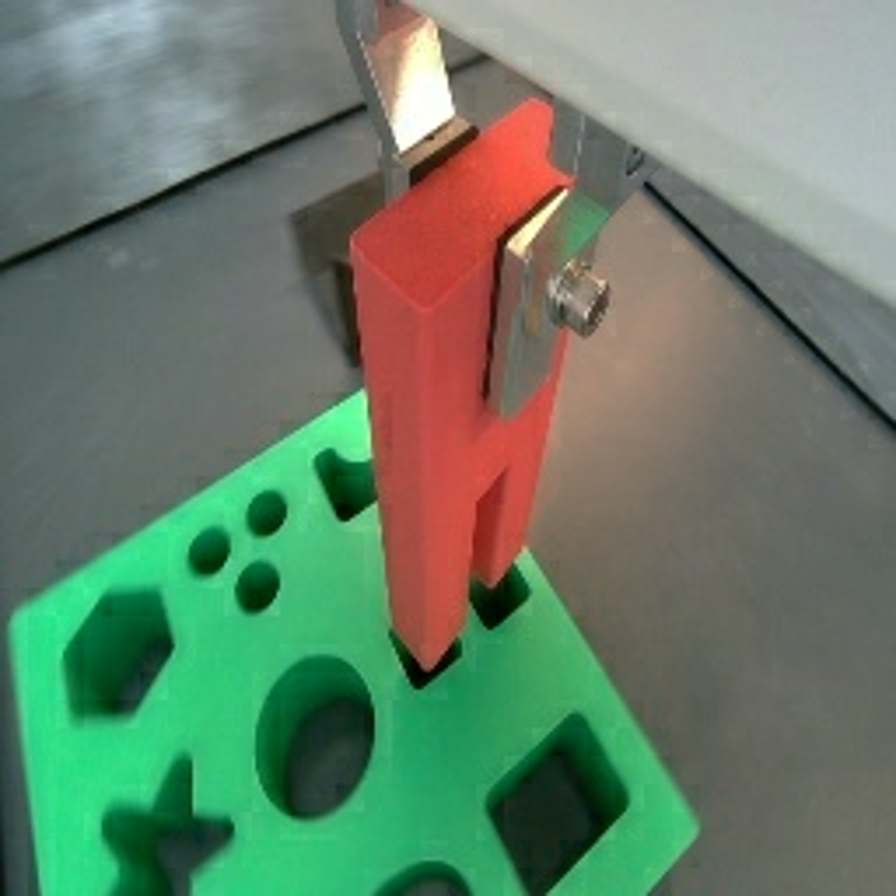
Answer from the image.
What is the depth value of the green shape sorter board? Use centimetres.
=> 24.8
